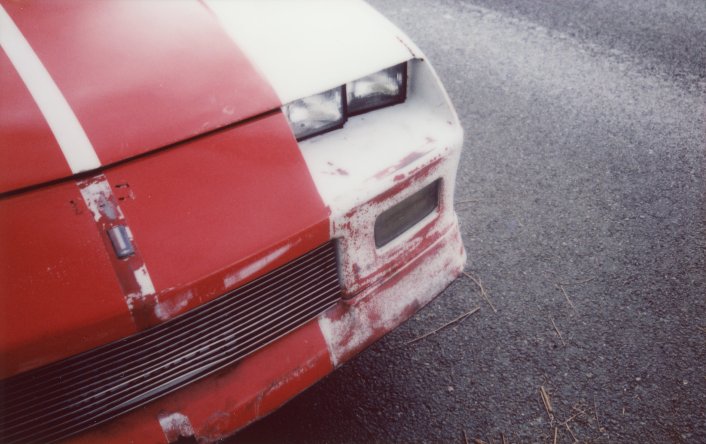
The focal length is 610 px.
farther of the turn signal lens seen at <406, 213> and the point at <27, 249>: the turn signal lens seen at <406, 213>
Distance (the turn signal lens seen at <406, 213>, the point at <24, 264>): 76.4 cm
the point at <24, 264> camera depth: 104.5 cm
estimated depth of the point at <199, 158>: 116.2 cm
